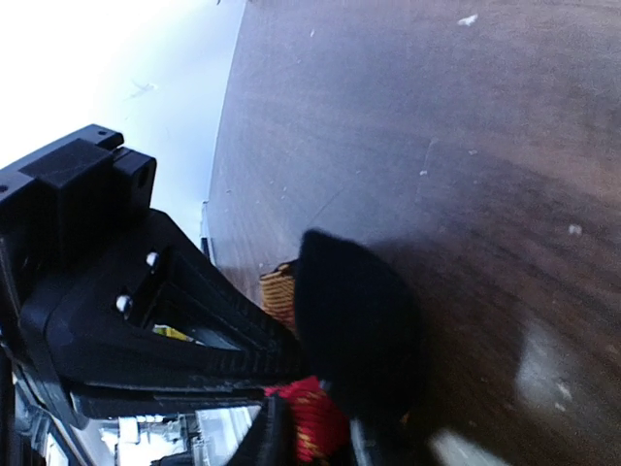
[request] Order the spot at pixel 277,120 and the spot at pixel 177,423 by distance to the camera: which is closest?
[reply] spot at pixel 277,120
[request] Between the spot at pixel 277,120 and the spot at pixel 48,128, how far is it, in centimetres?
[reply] 52.9
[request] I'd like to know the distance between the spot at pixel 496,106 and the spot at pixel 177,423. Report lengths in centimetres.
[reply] 337.9
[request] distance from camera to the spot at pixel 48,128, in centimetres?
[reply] 44.2
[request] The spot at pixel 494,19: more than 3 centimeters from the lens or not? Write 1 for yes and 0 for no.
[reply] 1
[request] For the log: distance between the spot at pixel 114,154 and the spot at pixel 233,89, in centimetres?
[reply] 36.1
